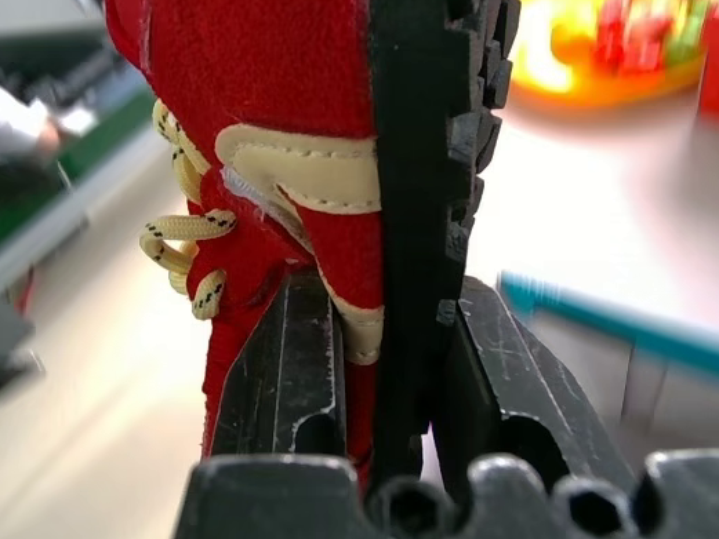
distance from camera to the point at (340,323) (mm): 71
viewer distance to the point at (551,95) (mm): 344
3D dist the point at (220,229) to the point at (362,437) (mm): 49
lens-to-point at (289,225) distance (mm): 79
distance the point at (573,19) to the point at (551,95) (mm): 74
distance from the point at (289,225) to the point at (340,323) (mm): 17
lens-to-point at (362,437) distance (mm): 84
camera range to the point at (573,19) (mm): 374
